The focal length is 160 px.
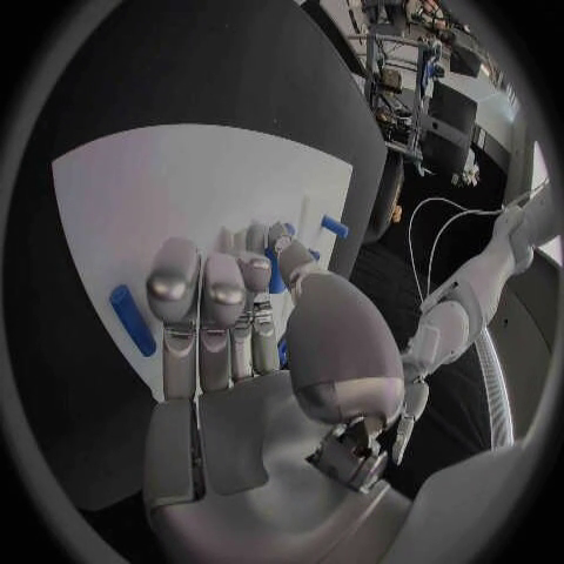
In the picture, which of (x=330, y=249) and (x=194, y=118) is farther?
(x=330, y=249)

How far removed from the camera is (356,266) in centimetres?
170.6

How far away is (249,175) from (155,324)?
130 mm

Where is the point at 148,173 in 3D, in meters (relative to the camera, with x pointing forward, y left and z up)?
(0.067, 0.077, 0.052)

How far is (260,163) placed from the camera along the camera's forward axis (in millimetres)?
123

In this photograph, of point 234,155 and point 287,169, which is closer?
point 234,155

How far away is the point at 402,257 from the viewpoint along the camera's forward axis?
2.27 m

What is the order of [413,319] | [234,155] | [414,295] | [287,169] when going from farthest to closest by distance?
[414,295]
[413,319]
[287,169]
[234,155]

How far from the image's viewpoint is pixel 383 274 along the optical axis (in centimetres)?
171.5

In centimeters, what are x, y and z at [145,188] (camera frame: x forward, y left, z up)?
(6.9, 8.1, 4.5)

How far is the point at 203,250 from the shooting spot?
11.9cm

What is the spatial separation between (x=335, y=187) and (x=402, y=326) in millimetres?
1450

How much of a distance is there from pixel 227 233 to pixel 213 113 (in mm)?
78

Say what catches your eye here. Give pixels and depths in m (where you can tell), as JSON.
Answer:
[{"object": "board", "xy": [118, 200]}, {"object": "short peg", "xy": [334, 225], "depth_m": 0.224}]

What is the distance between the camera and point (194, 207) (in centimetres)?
10.0

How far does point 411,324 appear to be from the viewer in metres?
1.16

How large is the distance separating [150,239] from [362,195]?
473 mm

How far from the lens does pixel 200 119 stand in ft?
0.25
